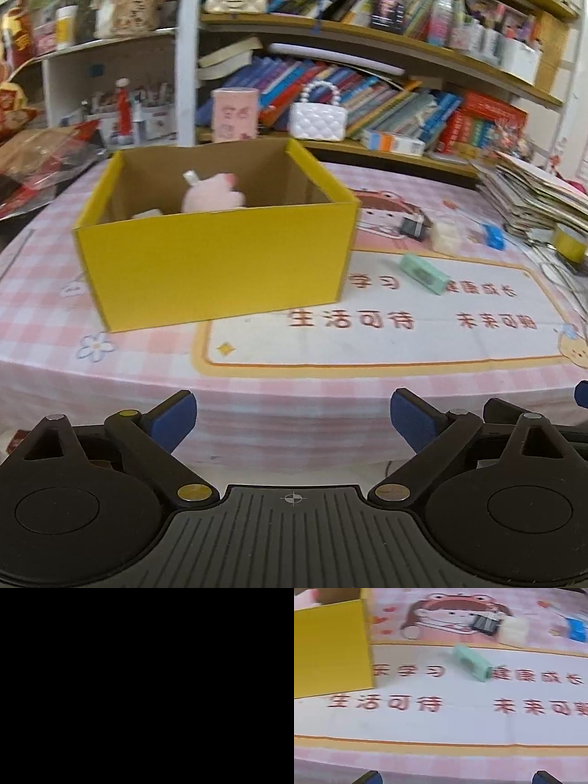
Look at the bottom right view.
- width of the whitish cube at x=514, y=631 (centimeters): 4.7
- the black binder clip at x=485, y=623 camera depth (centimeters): 47.9
